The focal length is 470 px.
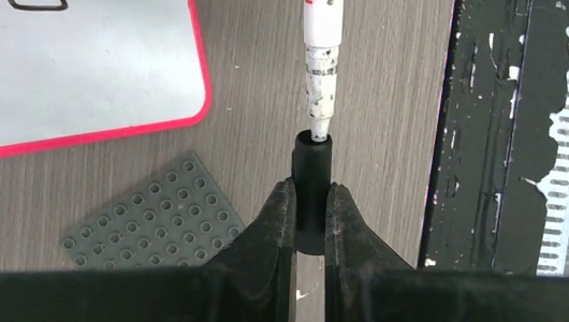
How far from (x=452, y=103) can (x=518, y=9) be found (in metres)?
0.099

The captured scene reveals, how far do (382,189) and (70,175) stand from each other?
25.6 centimetres

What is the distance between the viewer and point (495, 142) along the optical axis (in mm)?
388

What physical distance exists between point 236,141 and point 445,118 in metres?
0.177

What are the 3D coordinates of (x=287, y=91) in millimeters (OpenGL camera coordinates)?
(3, 57, -382)

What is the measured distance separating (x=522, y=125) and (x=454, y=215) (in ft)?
0.320

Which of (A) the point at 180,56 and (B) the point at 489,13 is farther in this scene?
(B) the point at 489,13

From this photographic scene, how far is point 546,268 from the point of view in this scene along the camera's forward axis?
398mm

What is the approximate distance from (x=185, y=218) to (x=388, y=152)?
175 millimetres

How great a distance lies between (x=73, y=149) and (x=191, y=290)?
1.263 feet

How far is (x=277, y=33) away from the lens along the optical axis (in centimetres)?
37.7

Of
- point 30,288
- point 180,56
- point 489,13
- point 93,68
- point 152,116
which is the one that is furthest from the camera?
point 489,13

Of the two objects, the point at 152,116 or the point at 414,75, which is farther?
the point at 414,75

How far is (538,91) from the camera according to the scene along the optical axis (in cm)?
38.3

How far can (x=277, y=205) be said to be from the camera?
4.78 inches

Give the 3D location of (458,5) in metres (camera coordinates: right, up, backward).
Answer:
(0.149, 0.132, -0.380)

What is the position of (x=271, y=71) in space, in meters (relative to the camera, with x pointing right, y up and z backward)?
(-0.010, 0.074, -0.380)

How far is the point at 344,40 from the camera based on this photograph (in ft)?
1.241

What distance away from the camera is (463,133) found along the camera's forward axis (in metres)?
0.387

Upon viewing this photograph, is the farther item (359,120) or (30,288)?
(359,120)

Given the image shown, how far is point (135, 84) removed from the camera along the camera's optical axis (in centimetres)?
30.8

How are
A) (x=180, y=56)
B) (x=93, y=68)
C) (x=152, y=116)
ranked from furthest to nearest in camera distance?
(x=180, y=56) > (x=152, y=116) > (x=93, y=68)

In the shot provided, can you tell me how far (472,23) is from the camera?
378 millimetres
